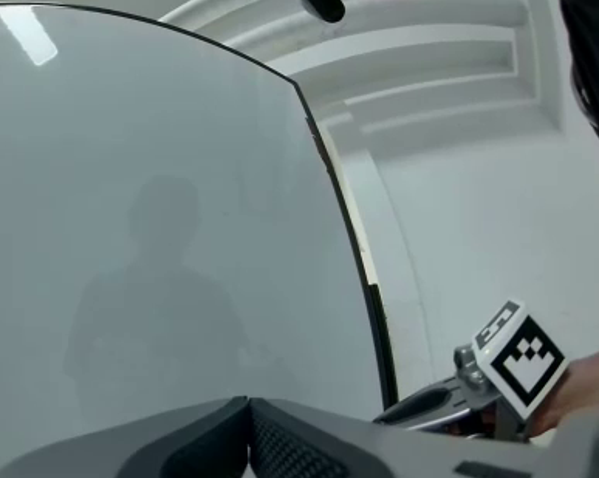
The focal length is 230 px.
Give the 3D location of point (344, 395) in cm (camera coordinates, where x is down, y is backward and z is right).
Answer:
(21.3, -28.4, 7.2)

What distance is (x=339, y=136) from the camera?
0.868 meters

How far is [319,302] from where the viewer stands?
31.8 centimetres

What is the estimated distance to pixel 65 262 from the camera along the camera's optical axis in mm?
130

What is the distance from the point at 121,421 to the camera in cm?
10.9

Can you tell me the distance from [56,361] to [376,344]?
43.4 centimetres

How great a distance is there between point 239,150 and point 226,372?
295 millimetres

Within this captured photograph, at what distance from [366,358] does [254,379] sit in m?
0.216

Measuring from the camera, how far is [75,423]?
0.085 m

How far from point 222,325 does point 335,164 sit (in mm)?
746

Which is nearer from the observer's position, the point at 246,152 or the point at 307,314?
the point at 307,314

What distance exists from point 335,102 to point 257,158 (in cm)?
76.0

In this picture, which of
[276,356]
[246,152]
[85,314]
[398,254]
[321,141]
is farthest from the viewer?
[398,254]

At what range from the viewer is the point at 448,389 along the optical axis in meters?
0.205

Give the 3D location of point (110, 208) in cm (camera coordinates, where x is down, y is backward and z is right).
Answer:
(-3.6, -17.5, -17.2)

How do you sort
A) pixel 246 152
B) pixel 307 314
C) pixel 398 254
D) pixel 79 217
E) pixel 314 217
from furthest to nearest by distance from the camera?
pixel 398 254, pixel 314 217, pixel 246 152, pixel 307 314, pixel 79 217

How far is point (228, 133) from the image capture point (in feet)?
1.094

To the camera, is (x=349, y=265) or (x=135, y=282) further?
(x=349, y=265)

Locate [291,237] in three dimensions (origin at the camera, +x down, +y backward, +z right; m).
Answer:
(-0.002, -0.331, -0.011)

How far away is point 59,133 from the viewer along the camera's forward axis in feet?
0.528

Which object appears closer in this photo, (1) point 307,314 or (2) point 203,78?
(1) point 307,314

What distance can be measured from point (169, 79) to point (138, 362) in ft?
1.299

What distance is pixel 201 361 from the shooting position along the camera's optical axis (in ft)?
0.582
